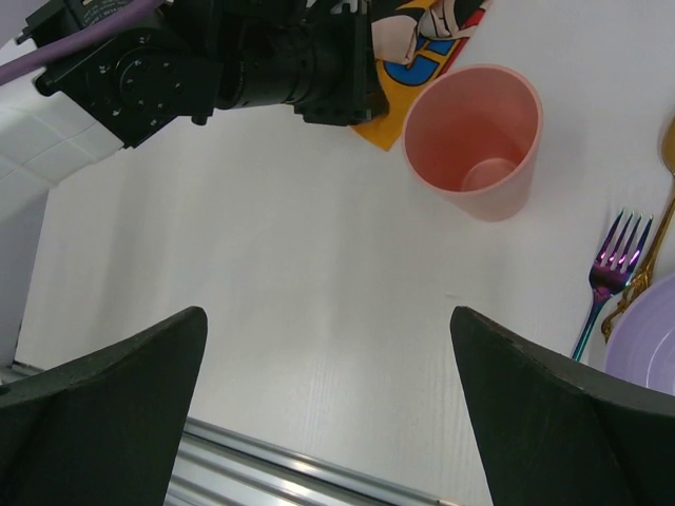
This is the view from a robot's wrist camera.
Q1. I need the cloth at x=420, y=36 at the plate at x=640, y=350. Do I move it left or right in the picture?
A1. right

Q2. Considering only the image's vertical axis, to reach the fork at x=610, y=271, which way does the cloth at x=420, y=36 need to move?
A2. down

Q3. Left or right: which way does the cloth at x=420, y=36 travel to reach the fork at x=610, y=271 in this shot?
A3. right

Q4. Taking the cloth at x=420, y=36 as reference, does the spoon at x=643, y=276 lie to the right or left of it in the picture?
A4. right

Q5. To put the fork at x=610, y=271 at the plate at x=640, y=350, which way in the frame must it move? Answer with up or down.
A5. down

